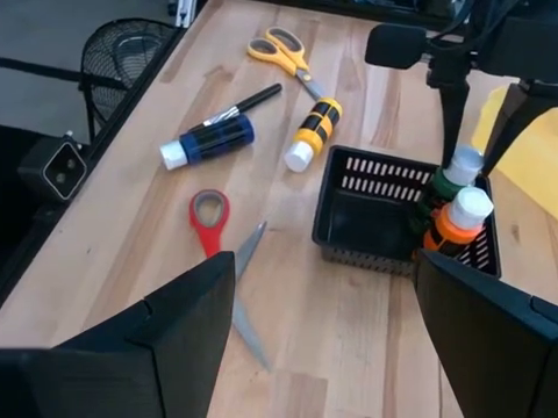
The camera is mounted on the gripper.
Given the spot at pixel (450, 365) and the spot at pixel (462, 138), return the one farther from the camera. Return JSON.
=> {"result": "spot at pixel (462, 138)"}
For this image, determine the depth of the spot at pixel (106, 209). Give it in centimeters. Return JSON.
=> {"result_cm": 37.6}
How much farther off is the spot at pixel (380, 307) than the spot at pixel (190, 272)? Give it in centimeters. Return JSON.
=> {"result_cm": 23.8}
